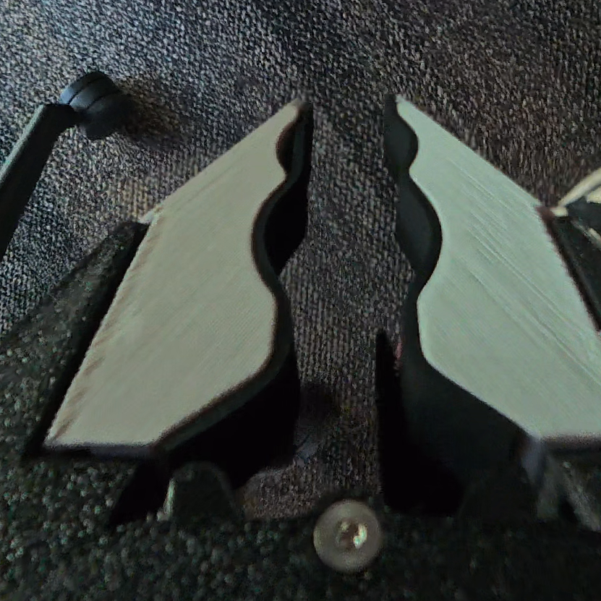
point-to-point distance the point at (81, 61)–the point at (450, 560) (centimetres): 69.0
distance from camera to the point at (27, 166) (centimetres): 55.4
camera-to-point at (111, 594) distance (centimetres): 5.7
farther from lens, the point at (450, 560) or the point at (231, 471): point at (231, 471)
the point at (81, 61) camera depth (centimetres): 62.7
